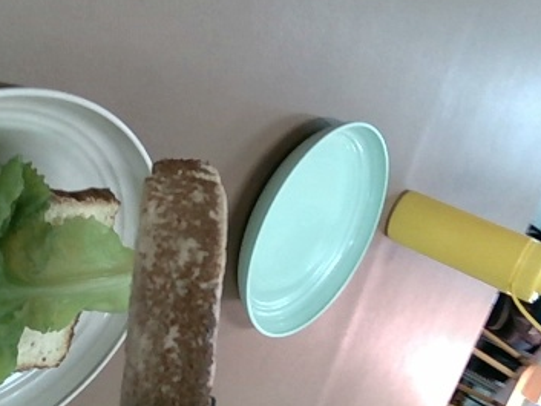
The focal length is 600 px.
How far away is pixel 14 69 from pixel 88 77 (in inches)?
1.64

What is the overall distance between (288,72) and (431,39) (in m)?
0.23

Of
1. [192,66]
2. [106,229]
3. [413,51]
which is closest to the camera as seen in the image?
[106,229]

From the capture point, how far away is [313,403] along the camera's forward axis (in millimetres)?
740

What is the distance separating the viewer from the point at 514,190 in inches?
44.30

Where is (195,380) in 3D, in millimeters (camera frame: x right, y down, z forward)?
(-16, 37, 124)

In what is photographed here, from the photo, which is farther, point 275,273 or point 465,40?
point 465,40

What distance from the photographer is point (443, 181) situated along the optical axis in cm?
79.1

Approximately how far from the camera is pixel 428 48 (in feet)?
1.96

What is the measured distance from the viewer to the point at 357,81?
51.4 centimetres

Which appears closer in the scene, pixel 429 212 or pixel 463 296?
pixel 429 212

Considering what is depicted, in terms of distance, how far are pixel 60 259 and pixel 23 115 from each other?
0.07 meters

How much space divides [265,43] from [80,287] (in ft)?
0.67

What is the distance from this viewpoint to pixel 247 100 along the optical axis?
0.41 m

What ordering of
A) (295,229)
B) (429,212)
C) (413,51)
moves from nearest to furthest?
(295,229) → (413,51) → (429,212)

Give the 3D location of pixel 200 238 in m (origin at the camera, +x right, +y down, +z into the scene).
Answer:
(-0.015, 0.007, 0.125)

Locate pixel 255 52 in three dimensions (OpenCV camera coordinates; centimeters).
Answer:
(-1.1, -9.9, 39.4)

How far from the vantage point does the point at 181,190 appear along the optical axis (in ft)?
0.42

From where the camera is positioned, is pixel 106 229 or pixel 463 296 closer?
pixel 106 229

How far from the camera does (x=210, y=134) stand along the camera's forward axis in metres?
0.39

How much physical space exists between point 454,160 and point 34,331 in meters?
0.61

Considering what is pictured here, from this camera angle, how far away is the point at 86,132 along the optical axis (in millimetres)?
295

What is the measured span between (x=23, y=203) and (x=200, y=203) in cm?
17.1
